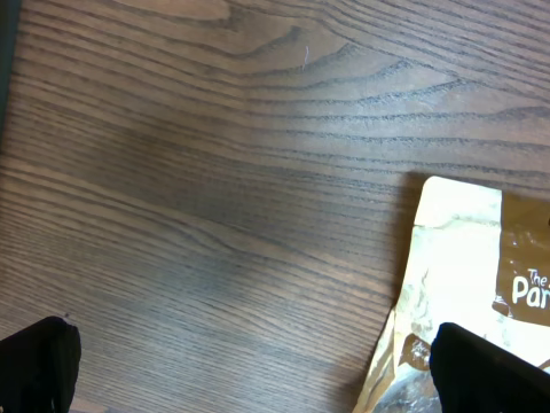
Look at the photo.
[request] how far in front of the tool tip is the packet, along the approach
1) 9 cm
2) 13 cm
[reply] 1) 9 cm
[request] Sideways adjustment for the packet?
1) left: 14 cm
2) right: 14 cm
[reply] 2) right: 14 cm
